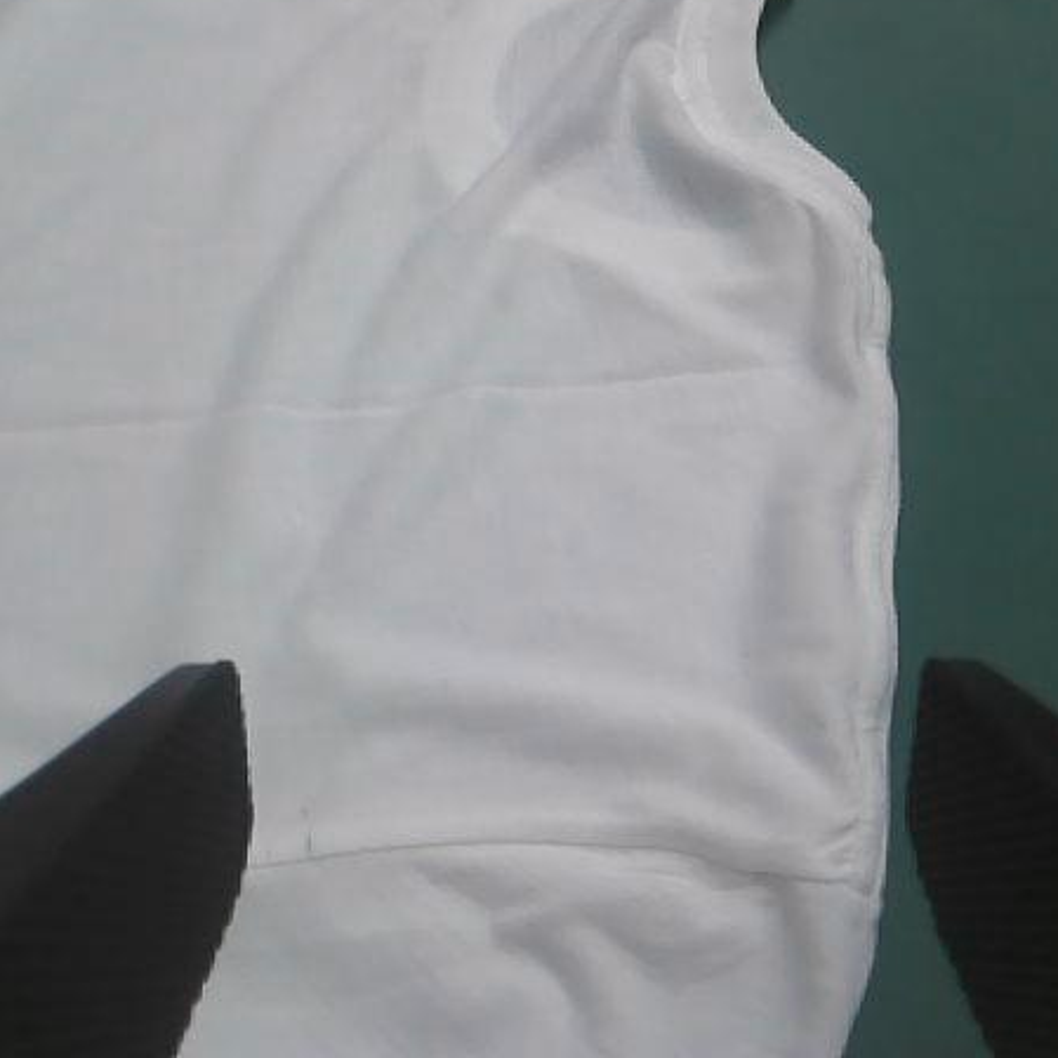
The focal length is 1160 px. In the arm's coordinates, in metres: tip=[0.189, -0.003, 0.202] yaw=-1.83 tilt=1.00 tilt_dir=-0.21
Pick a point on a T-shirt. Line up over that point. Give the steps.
T-shirt: at (364, 314)
Where the gripper would land: (598, 995)
Gap right in the image ≈ -0.066 m
Gap up in the image ≈ 0.173 m
Image right, in the arm's axes = (cos(yaw), sin(yaw)) = (cos(-1.83), sin(-1.83)) = (-0.256, -0.967)
Image up, in the arm's axes = (-sin(yaw), cos(yaw)) = (0.967, -0.256)
Move = gap right * image right + gap up * image up = -0.066 * (-0.256, -0.967) + 0.173 * (0.967, -0.256) = (0.184, 0.020) m
New position = tip + move = (0.189, -0.003) + (0.184, 0.020) = (0.373, 0.017) m
Distance to move = sqrt(0.184^2 + 0.020^2) = 0.185 m
Lined up already (within 0.02 m)? 0.185 >= 0.02, so no
